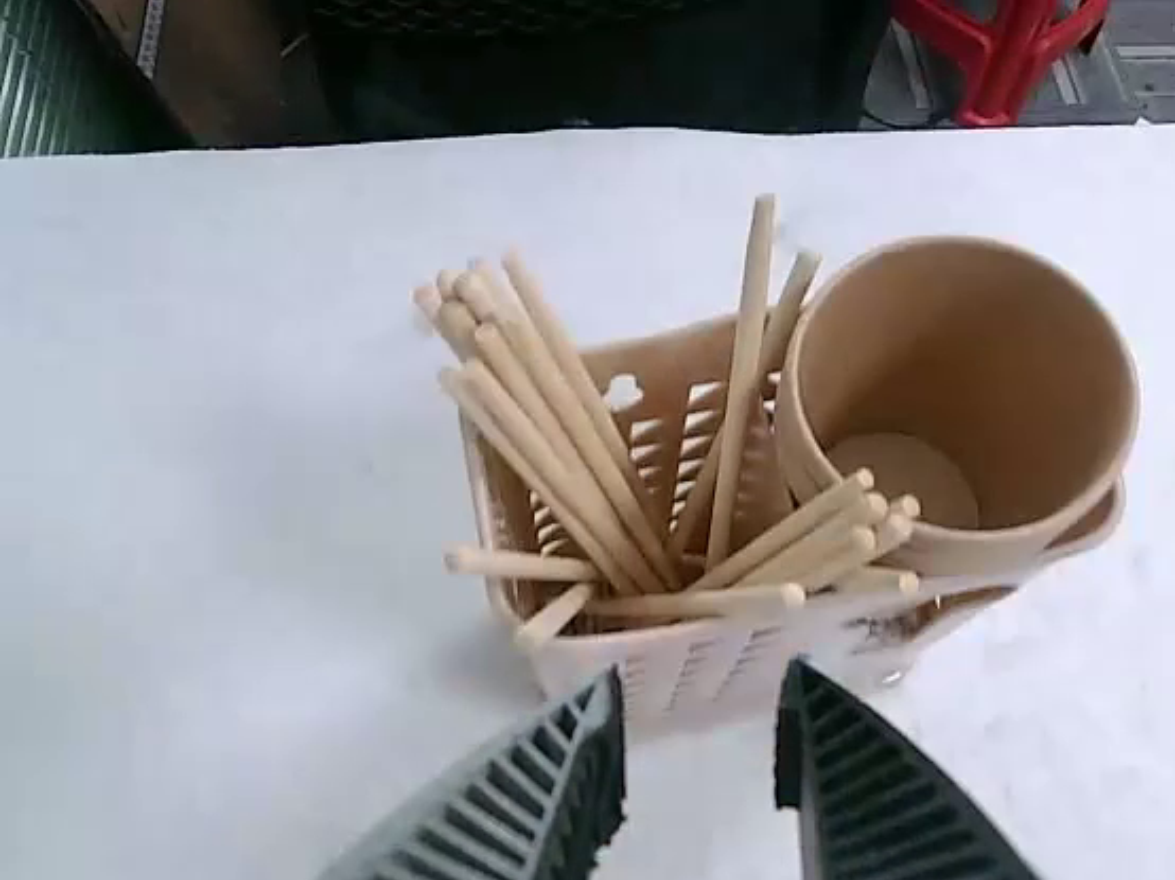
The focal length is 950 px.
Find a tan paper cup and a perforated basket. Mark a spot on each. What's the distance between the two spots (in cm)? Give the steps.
Tan paper cup: pixel (955, 367), depth ≈ 25.0 cm
Perforated basket: pixel (700, 671), depth ≈ 26.2 cm
Difference in the image plane ≈ 10.5 cm
Depth difference = 26.2 − 25.0 = 1.2 cm
Distance = √(difference in the image plane² + depth difference²) = √(10.5² + 1.2²) = 10.6 cm
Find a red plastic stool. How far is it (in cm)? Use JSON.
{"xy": [1006, 51], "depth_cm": 135.8}
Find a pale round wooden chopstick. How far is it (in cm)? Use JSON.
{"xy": [554, 571], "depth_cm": 23.1}
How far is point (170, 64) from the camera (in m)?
1.109
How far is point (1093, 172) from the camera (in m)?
0.472
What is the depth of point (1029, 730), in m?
0.366
